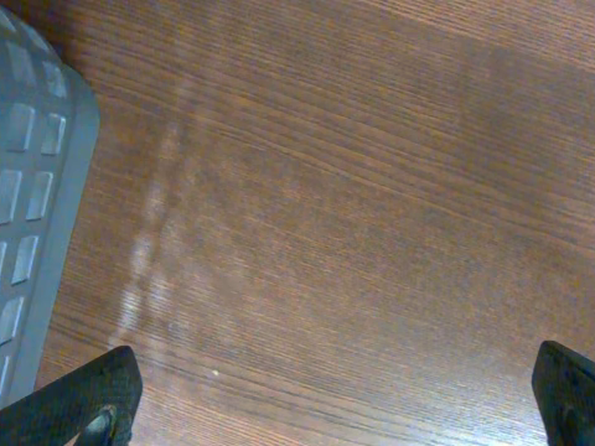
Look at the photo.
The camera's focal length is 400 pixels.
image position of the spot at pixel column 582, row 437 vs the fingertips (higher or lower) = lower
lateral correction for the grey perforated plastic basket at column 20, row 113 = left
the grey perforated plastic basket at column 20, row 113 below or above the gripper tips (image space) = above
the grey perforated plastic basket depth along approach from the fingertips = 12 cm
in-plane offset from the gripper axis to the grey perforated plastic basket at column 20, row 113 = left by 15 cm, up by 4 cm
